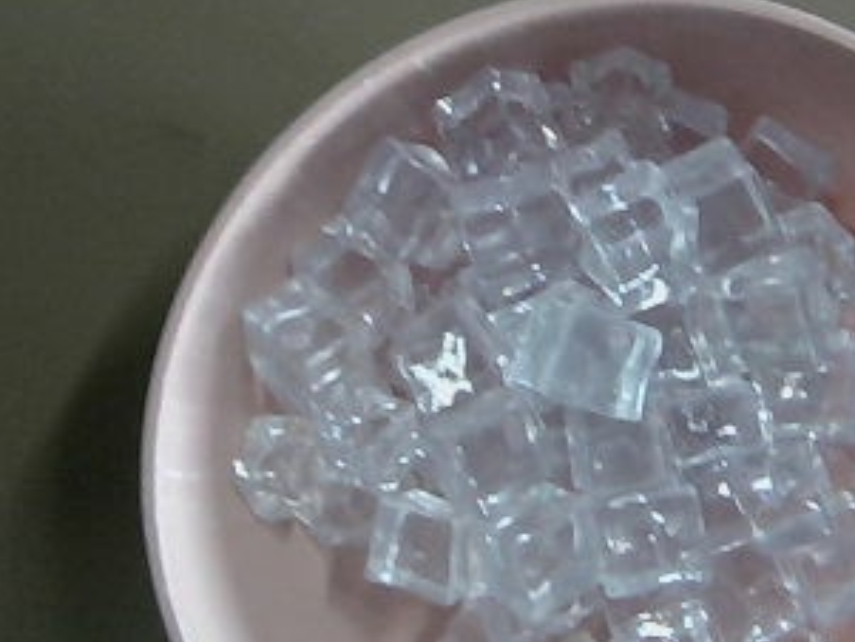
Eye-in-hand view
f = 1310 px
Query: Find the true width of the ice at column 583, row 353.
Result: 2.1 cm
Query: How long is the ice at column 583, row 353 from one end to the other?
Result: 3.0 cm
